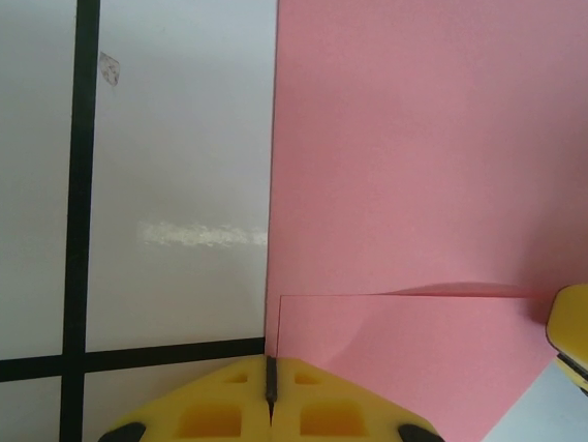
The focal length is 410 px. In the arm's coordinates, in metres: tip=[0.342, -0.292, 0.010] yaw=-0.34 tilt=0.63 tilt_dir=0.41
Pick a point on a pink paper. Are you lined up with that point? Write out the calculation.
Pink paper: pixel (452, 358)
Going straight down, the gripper lands at: (266, 374)
Offset right in the picture: about 0.064 m
Offset up in the picture: about -0.007 m (measured parallel to the ground, though from here the point appears above the landing spot)
Picture right, in the arm's axes = (cos(yaw), sin(yaw)) = (cos(-0.34), sin(-0.34)) = (0.943, -0.333)
Picture up, in the arm's axes = (-sin(yaw), cos(yaw)) = (0.333, 0.943)
Move = offset right * picture right + offset up * picture up = 0.064 * (0.943, -0.333) + (-0.007) * (0.333, 0.943) = (0.058, -0.028) m
Goal = tip + move = (0.342, -0.292) + (0.058, -0.028) = (0.400, -0.320) m
Length of the move = sqrt(0.058^2 + (-0.028)^2) = 0.064 m
Lined up (within 0.02 m)? 0.064 >= 0.02, so no
